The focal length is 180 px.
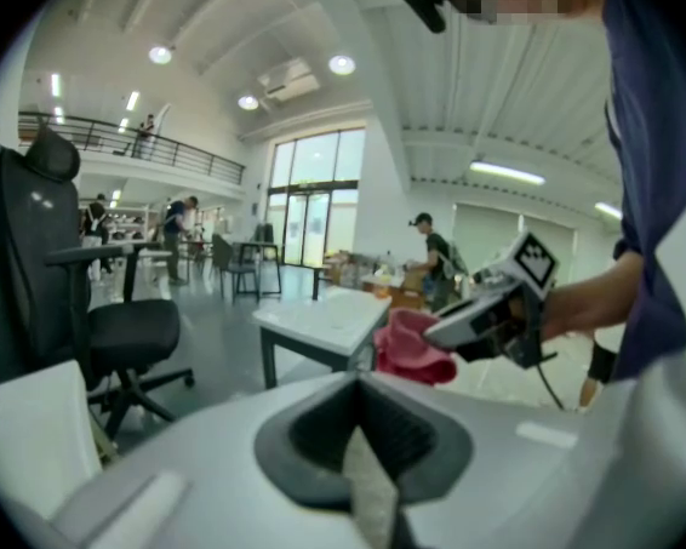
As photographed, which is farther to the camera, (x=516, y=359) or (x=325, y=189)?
(x=325, y=189)

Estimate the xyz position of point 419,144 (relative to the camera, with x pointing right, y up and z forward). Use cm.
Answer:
(104.5, 183.5, 213.8)

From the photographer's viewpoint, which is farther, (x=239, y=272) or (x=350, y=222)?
(x=350, y=222)

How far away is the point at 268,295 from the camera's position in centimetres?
250.0

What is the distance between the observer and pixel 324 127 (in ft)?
15.03

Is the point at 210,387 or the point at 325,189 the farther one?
the point at 325,189

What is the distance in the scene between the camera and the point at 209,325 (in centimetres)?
138.1

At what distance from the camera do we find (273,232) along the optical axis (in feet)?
18.27

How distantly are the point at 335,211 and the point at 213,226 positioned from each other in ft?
13.42

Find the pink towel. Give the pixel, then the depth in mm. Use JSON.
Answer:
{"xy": [410, 347], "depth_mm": 170}

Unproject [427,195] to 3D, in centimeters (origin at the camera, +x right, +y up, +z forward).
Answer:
(189.6, 182.5, 375.5)

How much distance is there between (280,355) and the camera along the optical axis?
118.1 centimetres

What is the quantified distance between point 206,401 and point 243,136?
24.739 ft

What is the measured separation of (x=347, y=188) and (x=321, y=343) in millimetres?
4951

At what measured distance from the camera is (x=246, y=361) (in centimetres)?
101.9

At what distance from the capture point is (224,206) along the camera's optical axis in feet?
18.71

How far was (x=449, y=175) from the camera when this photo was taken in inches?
126.21

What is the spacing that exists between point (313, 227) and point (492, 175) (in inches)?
179.11
